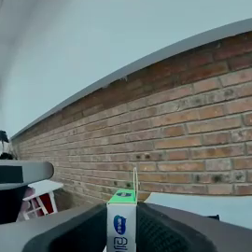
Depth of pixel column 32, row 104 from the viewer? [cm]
137.2cm.
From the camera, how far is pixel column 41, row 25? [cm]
122.1cm.
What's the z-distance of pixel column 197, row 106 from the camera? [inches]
23.1in.
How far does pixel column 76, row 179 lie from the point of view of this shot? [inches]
46.3in.
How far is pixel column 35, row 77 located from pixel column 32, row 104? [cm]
28.4cm.
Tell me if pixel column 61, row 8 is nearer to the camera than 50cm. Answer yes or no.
No.
